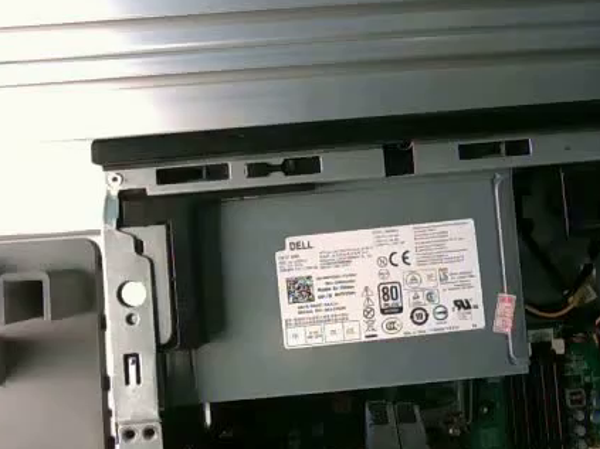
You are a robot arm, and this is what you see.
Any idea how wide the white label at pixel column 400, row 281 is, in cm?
About 4.2 centimeters across.
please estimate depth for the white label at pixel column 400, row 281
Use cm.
Around 21.6 centimeters.
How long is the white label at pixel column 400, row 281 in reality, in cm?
I'd put the white label at pixel column 400, row 281 at 7.7 centimeters.
